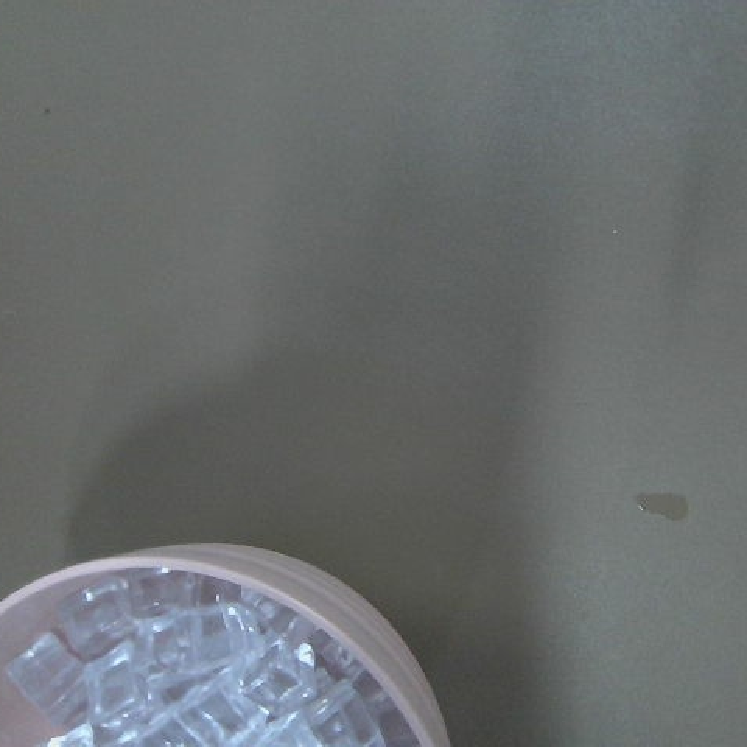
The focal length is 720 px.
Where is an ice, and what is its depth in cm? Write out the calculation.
Pixel: (47, 673)
Opposite edges: (25, 650), (84, 713)
Size in the image = sqrt((84 - 25)**2 + (713 - 650)**2) = 86 px
Real size ~ 3.4 cm
Depth = focal length * real size / size in the image = 720 * 3.4 / 86 = 28.5 cm
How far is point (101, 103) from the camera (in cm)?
32.6
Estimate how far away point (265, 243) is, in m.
0.322
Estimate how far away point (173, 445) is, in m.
0.336
